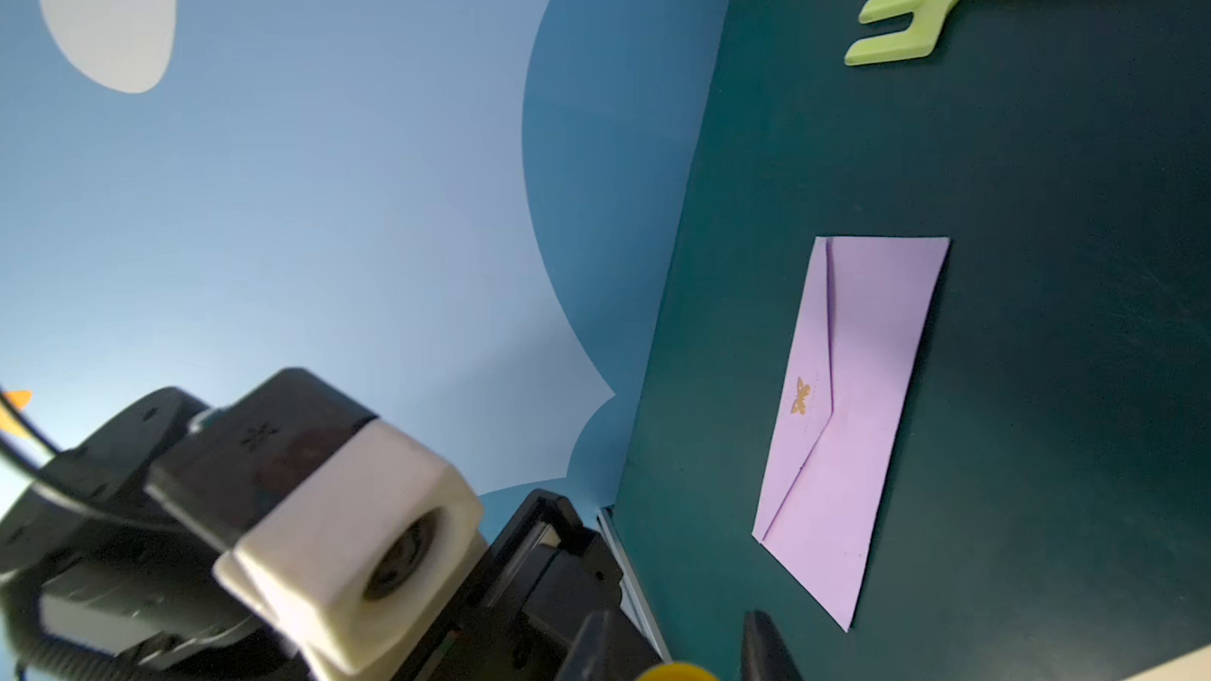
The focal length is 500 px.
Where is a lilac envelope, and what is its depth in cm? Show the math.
Pixel: (869, 283)
Endpoints: (795, 577), (882, 238)
Size in the image = √((882 − 795)² + (577 − 238)²) = 350 px
Actual size ≈ 21.6 cm
Depth = focal length × actual size ÷ size in the image = 500 × 21.6 ÷ 350 = 30.9 cm
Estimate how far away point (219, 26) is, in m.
0.45
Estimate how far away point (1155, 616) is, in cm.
18.0
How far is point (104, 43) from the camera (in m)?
0.42
